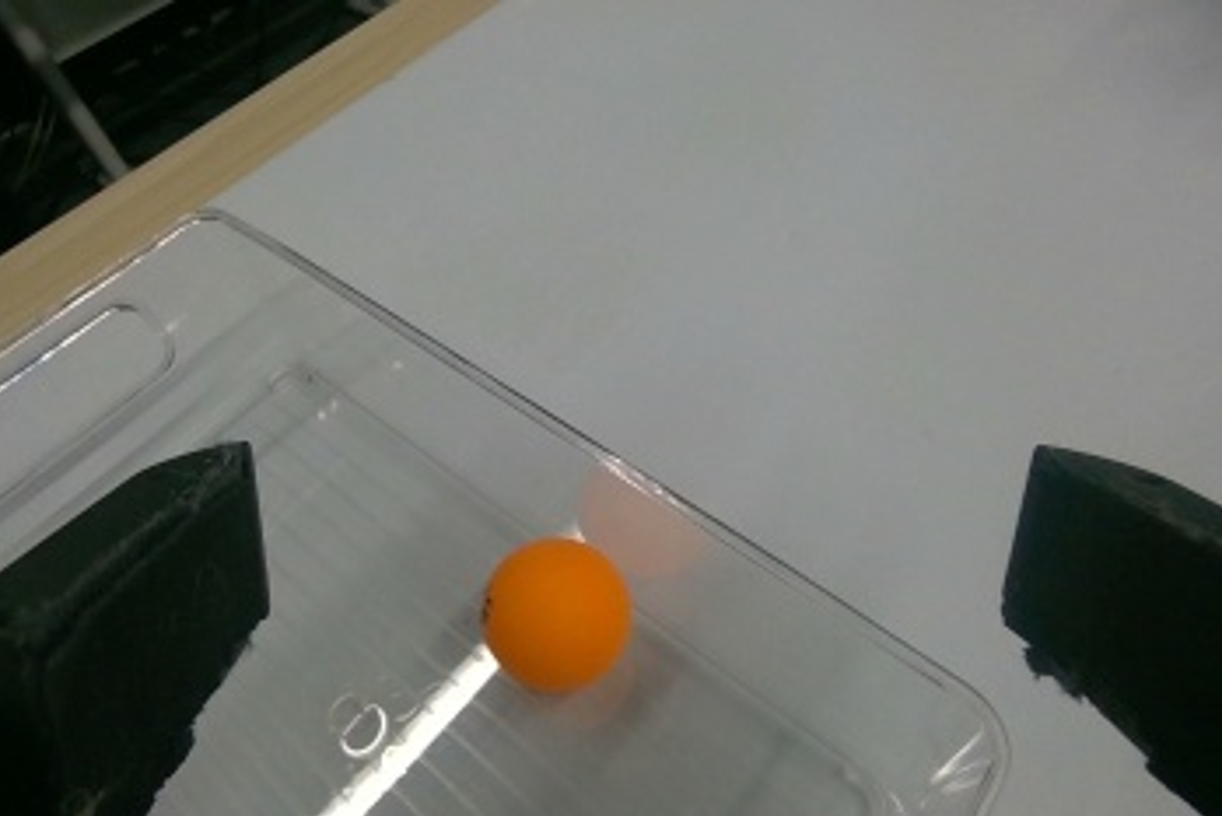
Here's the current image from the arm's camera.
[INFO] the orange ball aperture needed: 3.7 cm
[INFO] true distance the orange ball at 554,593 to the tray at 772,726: 7.2 cm
